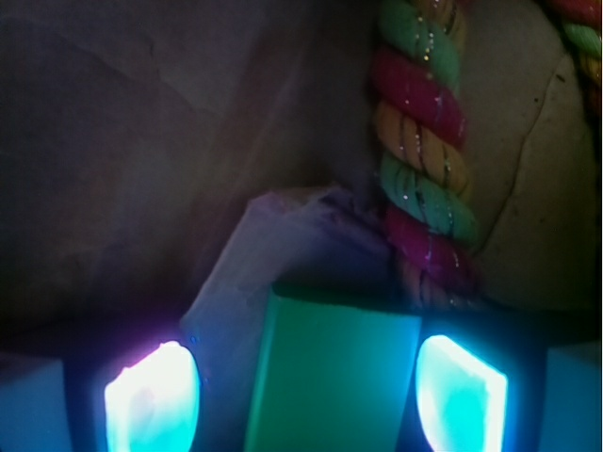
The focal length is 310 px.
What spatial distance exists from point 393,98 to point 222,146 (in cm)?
4.3

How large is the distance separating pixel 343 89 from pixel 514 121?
52 mm

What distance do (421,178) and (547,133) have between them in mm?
49

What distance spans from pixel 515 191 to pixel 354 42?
6.3 centimetres

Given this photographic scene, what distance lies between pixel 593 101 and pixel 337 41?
0.077m

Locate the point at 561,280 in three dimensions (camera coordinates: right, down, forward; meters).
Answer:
(0.084, 0.016, 0.088)

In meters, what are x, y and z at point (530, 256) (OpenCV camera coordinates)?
(0.074, 0.008, 0.089)

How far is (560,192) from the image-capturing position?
8.5 centimetres

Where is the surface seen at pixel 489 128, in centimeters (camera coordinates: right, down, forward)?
(5.9, -2.9, 8.7)

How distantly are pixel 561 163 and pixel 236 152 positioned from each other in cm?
9.3

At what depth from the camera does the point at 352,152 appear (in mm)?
82

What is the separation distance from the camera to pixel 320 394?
0.072 meters

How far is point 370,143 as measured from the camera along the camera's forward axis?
82 mm

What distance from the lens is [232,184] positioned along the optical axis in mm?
81

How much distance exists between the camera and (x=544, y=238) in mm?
88

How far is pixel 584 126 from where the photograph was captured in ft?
0.264

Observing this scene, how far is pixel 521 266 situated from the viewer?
90 mm

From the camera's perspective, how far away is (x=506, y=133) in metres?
0.086
